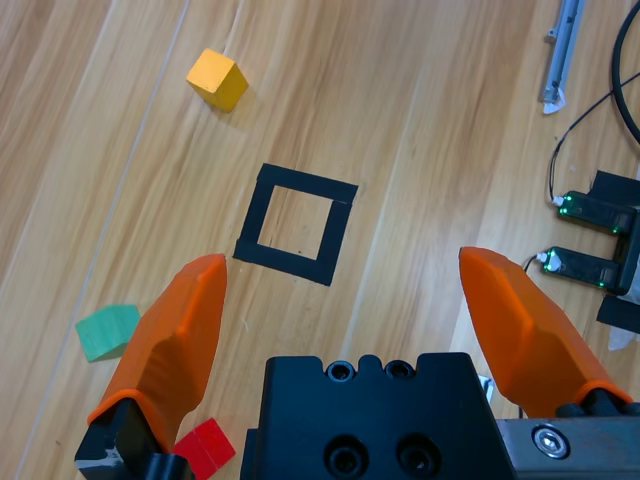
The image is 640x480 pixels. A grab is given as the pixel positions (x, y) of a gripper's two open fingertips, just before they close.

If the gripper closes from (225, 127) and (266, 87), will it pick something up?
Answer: No

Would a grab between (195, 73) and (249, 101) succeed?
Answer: Yes

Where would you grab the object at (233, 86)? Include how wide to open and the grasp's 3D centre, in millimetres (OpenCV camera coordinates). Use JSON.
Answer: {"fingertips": [[204, 109], [241, 68]], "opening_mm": 60, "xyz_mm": [-103, -166, 420]}

